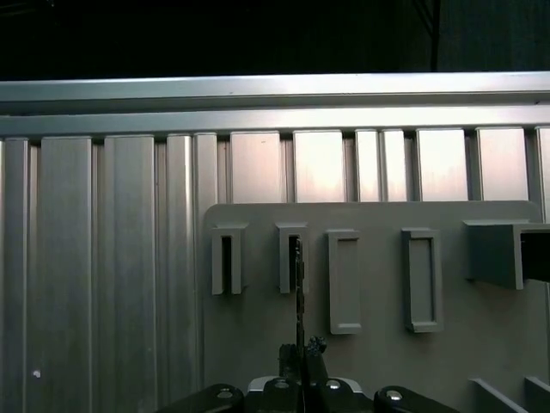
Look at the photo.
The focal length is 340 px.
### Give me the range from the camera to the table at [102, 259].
Depth: 207 millimetres.

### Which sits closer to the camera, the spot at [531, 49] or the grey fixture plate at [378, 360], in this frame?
The closer one is the grey fixture plate at [378, 360].

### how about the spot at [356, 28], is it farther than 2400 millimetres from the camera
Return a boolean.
False

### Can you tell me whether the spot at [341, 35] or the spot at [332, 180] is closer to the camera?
Should be the spot at [332, 180].

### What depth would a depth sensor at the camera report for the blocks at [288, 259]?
Close to 191 millimetres.

